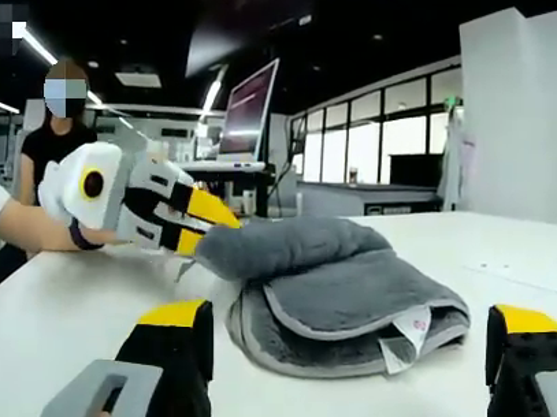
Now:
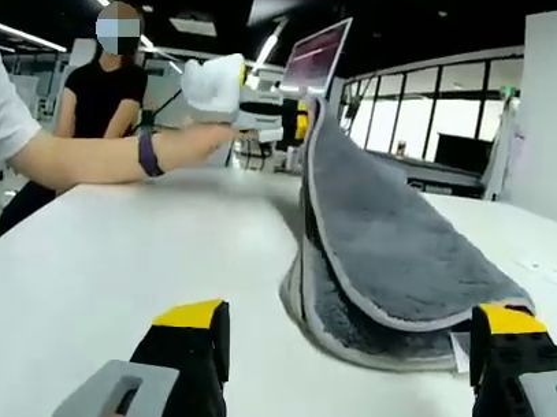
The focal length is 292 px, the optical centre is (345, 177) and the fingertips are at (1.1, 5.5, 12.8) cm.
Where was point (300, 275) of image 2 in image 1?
[240, 306]
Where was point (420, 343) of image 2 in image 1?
[348, 352]
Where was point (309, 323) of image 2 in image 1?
[248, 345]
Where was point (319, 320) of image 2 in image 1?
[256, 342]
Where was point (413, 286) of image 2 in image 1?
[341, 302]
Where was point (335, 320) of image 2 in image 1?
[269, 340]
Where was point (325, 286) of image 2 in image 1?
[260, 313]
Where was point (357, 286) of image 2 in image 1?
[287, 309]
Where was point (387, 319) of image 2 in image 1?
[312, 332]
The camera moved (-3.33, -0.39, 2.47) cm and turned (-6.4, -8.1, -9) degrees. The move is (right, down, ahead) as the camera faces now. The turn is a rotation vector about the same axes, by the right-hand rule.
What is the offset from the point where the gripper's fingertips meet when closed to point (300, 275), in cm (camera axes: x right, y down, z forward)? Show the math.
In image 1: (240, 306)
Lens distortion: too large to triangulate
Depth ≈ 19.7 cm
Right of the camera ≈ -3.2 cm
Down from the camera ≈ 7.0 cm
From the fingertips = (right, down, depth) - fingertips = (-3.2, 7.0, 19.7) - (1.1, 5.5, 12.8) = (-4.3, 1.5, 6.9) cm
If I closed now, would that point be between the fingertips? no
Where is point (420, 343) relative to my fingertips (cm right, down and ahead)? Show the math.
In image 1: (348, 352)
Lens distortion: too large to triangulate
Depth ≈ 14.2 cm
Right of the camera ≈ 4.3 cm
Down from the camera ≈ 9.5 cm
From the fingertips = (right, down, depth) - fingertips = (4.3, 9.5, 14.2) - (1.1, 5.5, 12.8) = (3.2, 4.0, 1.4) cm
If I closed now, would that point be between the fingertips? no
